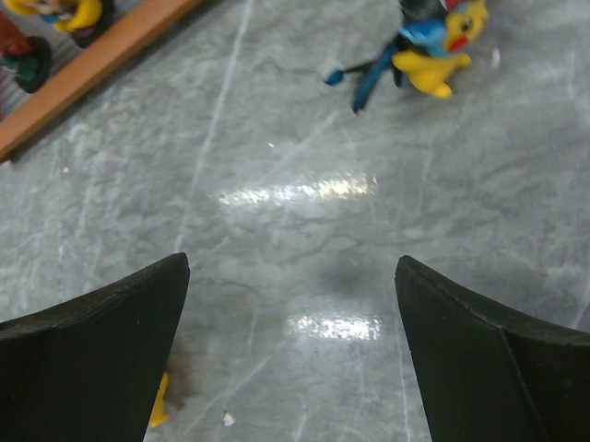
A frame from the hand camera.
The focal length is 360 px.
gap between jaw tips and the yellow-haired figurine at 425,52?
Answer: The yellow-haired figurine at 425,52 is 106 millimeters away.
